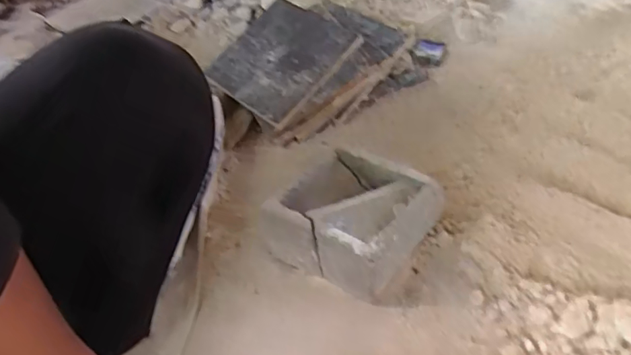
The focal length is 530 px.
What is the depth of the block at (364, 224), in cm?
81.6
